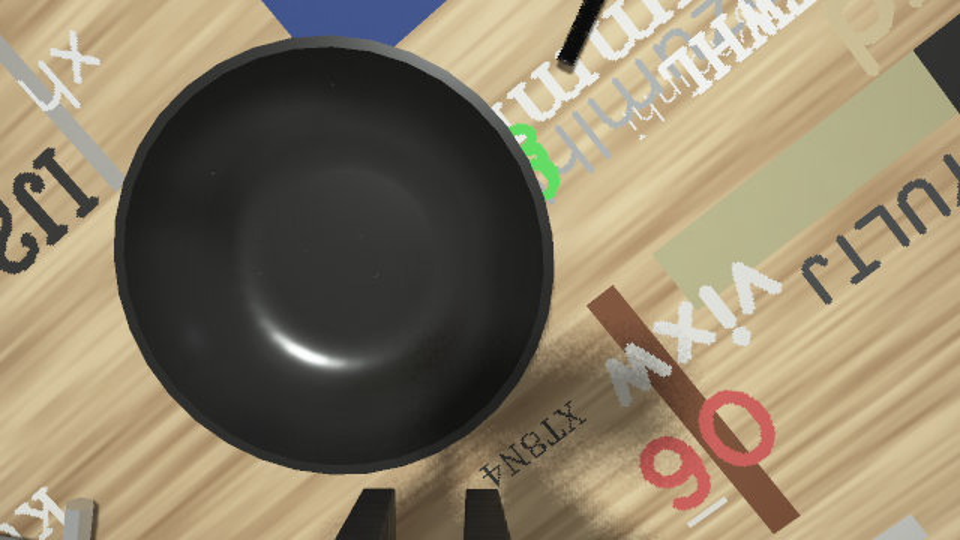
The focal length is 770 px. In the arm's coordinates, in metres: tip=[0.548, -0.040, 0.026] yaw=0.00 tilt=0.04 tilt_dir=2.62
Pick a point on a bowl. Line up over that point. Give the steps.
Bowl: pixel (333, 255)
Going straight down, the gripper lands at: (464, 376)
Offset right in the picture ≈ -0.043 m
Offset up in the picture ≈ 0.036 m
Picture right, in the arm's axes = (cos(yaw), sin(yaw)) = (cos(0.00), sin(0.00)) = (1.000, 0.000)
Picture up, in the arm's axes = (-sin(yaw), cos(yaw)) = (0.000, 1.000)
Move = offset right · picture right + offset up · picture up = -0.043 · (1.000, 0.000) + 0.036 · (0.000, 1.000) = (-0.043, 0.036) m
Goal = tip + move = (0.548, -0.040) + (-0.043, 0.036) = (0.505, -0.004) m
Length of the move = √((-0.043)² + 0.036²) = 0.056 m
Lined up before the move (within 0.02 m)? 0.056 ≥ 0.02, so no
